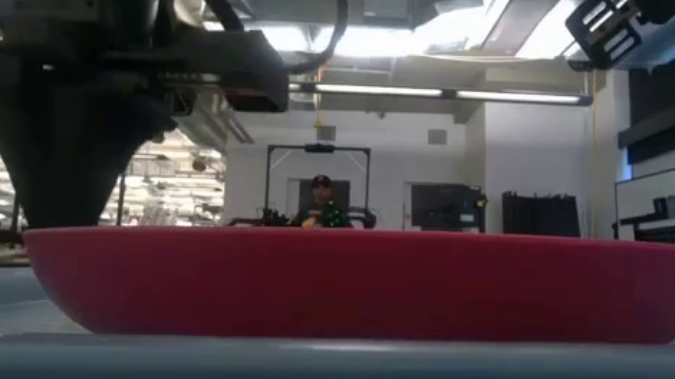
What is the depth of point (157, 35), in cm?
23.5
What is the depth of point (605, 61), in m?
0.386
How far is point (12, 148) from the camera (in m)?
0.190
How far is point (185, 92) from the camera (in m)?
0.269
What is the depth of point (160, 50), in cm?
20.5
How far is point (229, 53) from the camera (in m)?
0.178
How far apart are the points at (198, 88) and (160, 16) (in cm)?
5.8
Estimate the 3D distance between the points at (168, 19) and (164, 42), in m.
0.013
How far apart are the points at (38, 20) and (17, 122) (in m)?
0.042
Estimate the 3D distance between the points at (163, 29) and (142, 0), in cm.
2.5
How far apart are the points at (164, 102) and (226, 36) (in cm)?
5.9
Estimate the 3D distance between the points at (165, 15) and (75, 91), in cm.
7.7
